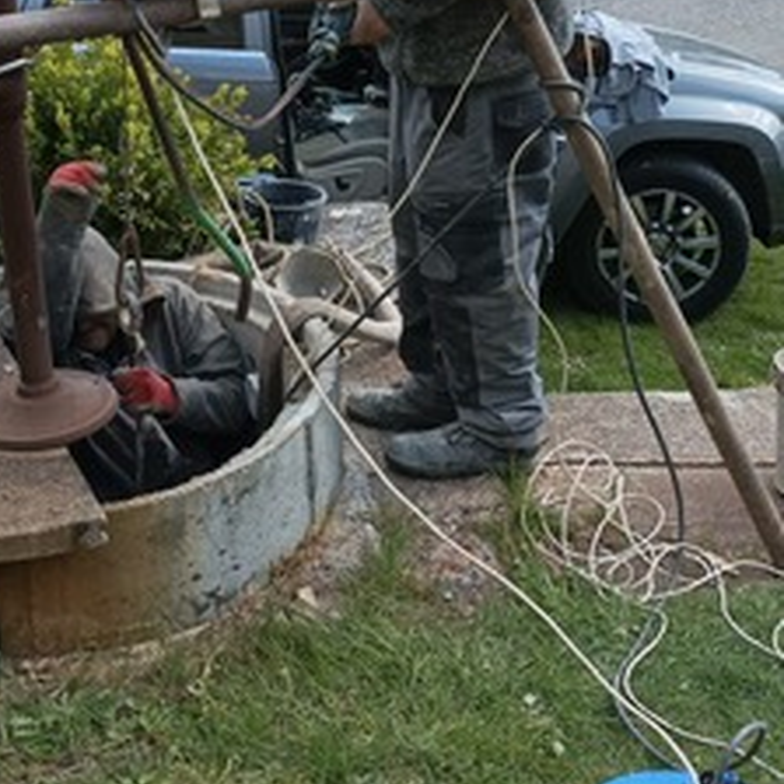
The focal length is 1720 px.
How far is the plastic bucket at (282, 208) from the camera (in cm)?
535.5
